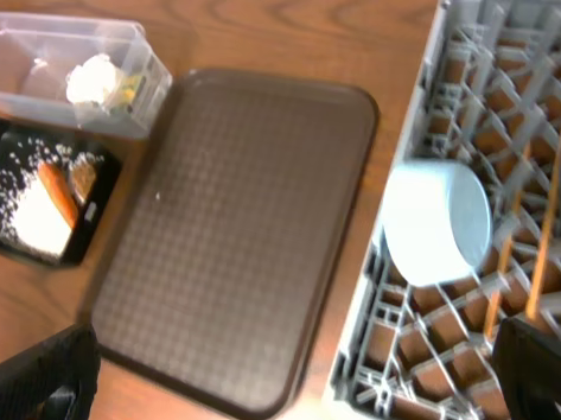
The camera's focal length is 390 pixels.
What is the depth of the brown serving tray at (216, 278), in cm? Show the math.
True size: about 41.2 cm
Edge pixels: (181, 391), (277, 77)
Apparent size = sqrt((277 - 181)^2 + (391 - 77)^2) = 328 px
Distance = focal length * true size / apparent size = 390 * 41.2 / 328 = 49.0 cm
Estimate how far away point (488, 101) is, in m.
0.447
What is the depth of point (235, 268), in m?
0.465
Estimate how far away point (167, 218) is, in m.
0.506
